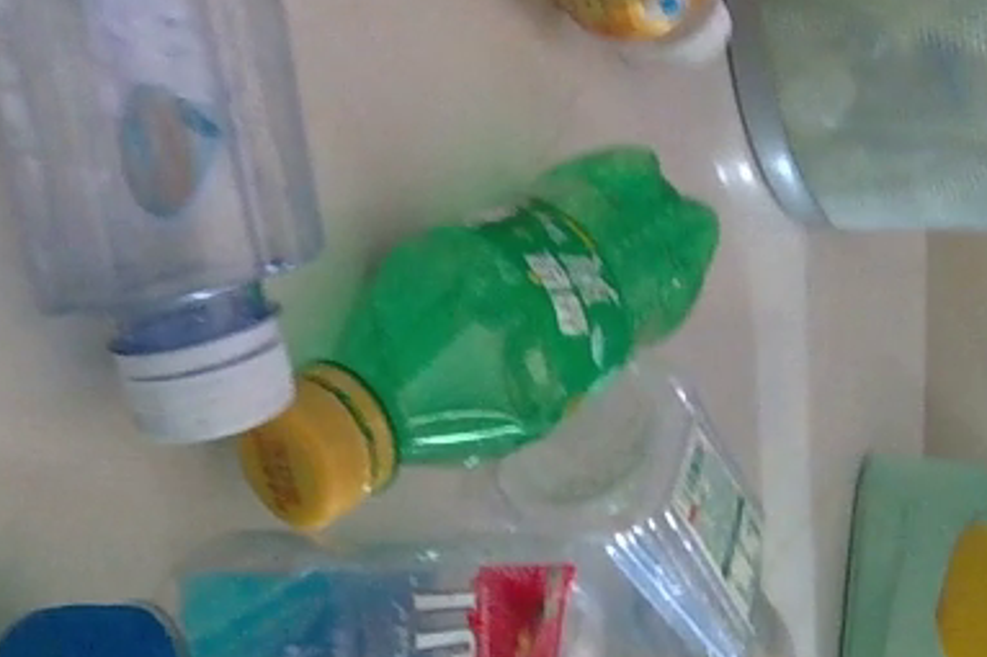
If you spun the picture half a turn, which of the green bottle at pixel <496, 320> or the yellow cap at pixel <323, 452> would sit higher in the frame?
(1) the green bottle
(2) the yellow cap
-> 2
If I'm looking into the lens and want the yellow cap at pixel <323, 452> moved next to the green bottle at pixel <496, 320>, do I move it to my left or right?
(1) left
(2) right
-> 1
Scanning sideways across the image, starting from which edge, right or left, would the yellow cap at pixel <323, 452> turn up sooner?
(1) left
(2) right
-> 1
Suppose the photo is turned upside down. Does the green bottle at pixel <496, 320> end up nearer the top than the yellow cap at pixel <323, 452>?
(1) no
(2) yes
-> 1
